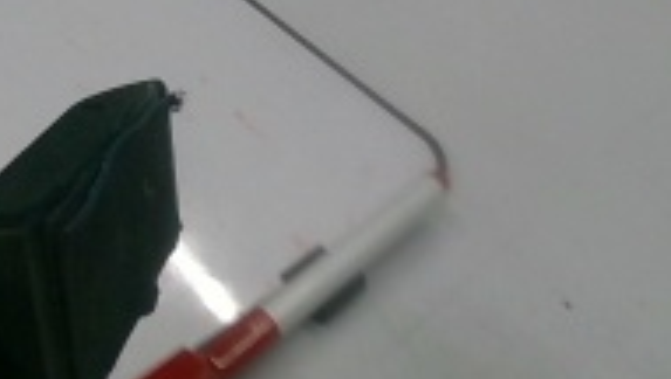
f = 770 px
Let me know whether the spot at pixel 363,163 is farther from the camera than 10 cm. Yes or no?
yes
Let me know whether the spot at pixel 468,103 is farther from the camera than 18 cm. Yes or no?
yes
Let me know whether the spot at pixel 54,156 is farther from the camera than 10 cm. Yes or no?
no
